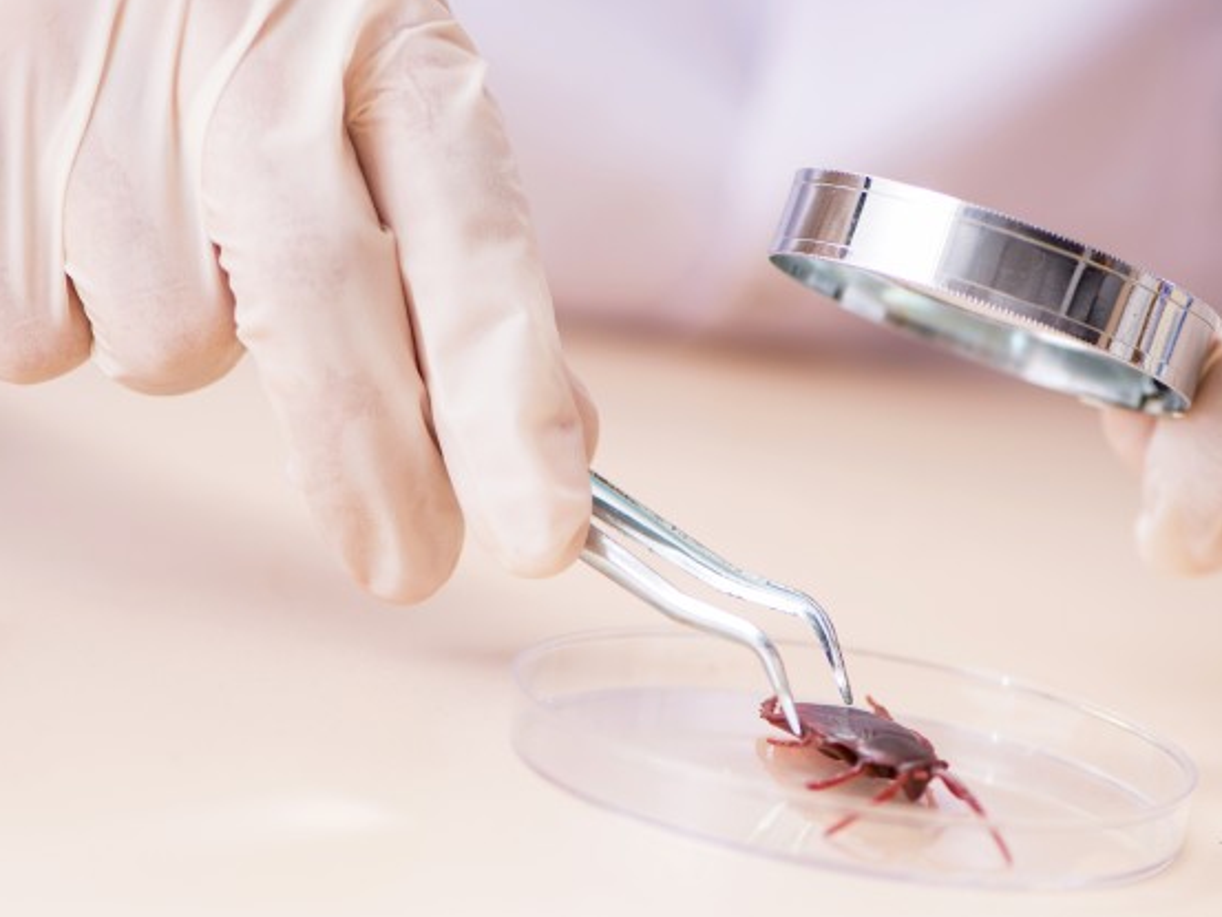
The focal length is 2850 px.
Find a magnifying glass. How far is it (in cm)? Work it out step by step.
Position in the image: (995, 290)
Opposite edges: (787, 211), (1203, 365)
Size in the image = sqrt((1203 - 787)^2 + (365 - 211)^2) = 444 px
Physical size ≈ 6.2 cm
Distance = focal length * physical size / size in the image = 2850 * 6.2 / 444 = 39.8 cm
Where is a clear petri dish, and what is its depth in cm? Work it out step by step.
Position in the image: (778, 796)
Opposite edges: (520, 710), (1183, 816)
Size in the image = sqrt((1183 - 520)^2 + (816 - 710)^2) = 671 px
Physical size ≈ 9.1 cm
Distance = focal length * physical size / size in the image = 2850 * 9.1 / 671 = 38.7 cm
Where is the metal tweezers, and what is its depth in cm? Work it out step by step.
Position in the image: (706, 568)
Opposite edges: (593, 513), (849, 686)
Size in the image = sqrt((849 - 593)^2 + (686 - 513)^2) = 309 px
Physical size ≈ 4.3 cm
Distance = focal length * physical size / size in the image = 2850 * 4.3 / 309 = 39.7 cm
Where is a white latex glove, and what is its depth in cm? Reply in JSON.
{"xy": [182, 171], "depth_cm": 40.1}
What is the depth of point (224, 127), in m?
0.396
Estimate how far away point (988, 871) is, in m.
0.361
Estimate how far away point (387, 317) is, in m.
0.396
